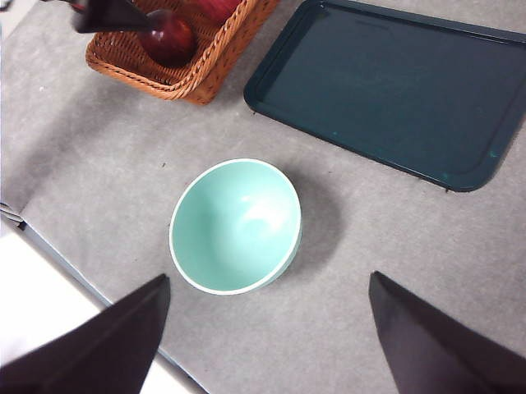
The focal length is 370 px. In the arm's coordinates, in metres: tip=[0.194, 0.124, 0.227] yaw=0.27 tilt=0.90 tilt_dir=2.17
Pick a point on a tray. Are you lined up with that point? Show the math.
Tray: pixel (386, 82)
Where the gripper would land if lowered vertically: (364, 343)
Error right in the picture ≈ 0.049 m
Error up in the picture ≈ 0.241 m
Picture right, in the arm's axes = (cos(yaw), sin(yaw)) = (cos(0.27), sin(0.27)) = (0.964, 0.267)
Picture up, in the arm's axes = (-sin(yaw), cos(yaw)) = (-0.267, 0.964)
Move = error right · picture right + error up · picture up = 0.049 · (0.964, 0.267) + 0.241 · (-0.267, 0.964) = (-0.017, 0.245) m
Goal = tip + move = (0.194, 0.124) + (-0.017, 0.245) = (0.177, 0.369) m
Length of the move = √((-0.017)² + 0.245²) = 0.246 m
Lined up (within 0.02 m)? 0.246 ≥ 0.02, so no
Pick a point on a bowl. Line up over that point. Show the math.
Bowl: pixel (236, 226)
Where the gripper would land if lowered vertically: (364, 343)
Error right in the picture ≈ -0.111 m
Error up in the picture ≈ 0.109 m
Picture right, in the arm's axes = (cos(yaw), sin(yaw)) = (cos(0.27), sin(0.27)) = (0.964, 0.267)
Picture up, in the arm's axes = (-sin(yaw), cos(yaw)) = (-0.267, 0.964)
Move = error right · picture right + error up · picture up = -0.111 · (0.964, 0.267) + 0.109 · (-0.267, 0.964) = (-0.136, 0.075) m
Goal = tip + move = (0.194, 0.124) + (-0.136, 0.075) = (0.058, 0.199) m
Length of the move = √((-0.136)² + 0.075²) = 0.155 m
Lined up before the move (within 0.02 m)? 0.155 ≥ 0.02, so no
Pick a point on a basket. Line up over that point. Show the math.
Basket: pixel (191, 83)
Where the gripper would land if lowered vertically: (364, 343)
Error right in the picture ≈ -0.138 m
Error up in the picture ≈ 0.245 m
Picture right, in the arm's axes = (cos(yaw), sin(yaw)) = (cos(0.27), sin(0.27)) = (0.964, 0.267)
Picture up, in the arm's axes = (-sin(yaw), cos(yaw)) = (-0.267, 0.964)
Move = error right · picture right + error up · picture up = -0.138 · (0.964, 0.267) + 0.245 · (-0.267, 0.964) = (-0.198, 0.199) m
Goal = tip + move = (0.194, 0.124) + (-0.198, 0.199) = (-0.004, 0.323) m
Length of the move = √((-0.198)² + 0.199²) = 0.281 m
Lined up before the move (within 0.02 m)? 0.281 ≥ 0.02, so no
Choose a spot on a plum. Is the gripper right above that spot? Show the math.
Plum: pixel (168, 37)
Where the gripper would land if lowered vertically: (364, 343)
Error right in the picture ≈ -0.175 m
Error up in the picture ≈ 0.323 m
Picture right, in the arm's axes = (cos(yaw), sin(yaw)) = (cos(0.27), sin(0.27)) = (0.964, 0.267)
Picture up, in the arm's axes = (-sin(yaw), cos(yaw)) = (-0.267, 0.964)
Move = error right · picture right + error up · picture up = -0.175 · (0.964, 0.267) + 0.323 · (-0.267, 0.964) = (-0.255, 0.265) m
Goal = tip + move = (0.194, 0.124) + (-0.255, 0.265) = (-0.061, 0.389) m
Length of the move = √((-0.255)² + 0.265²) = 0.368 m
Lined up (within 0.02 m)? 0.368 ≥ 0.02, so no
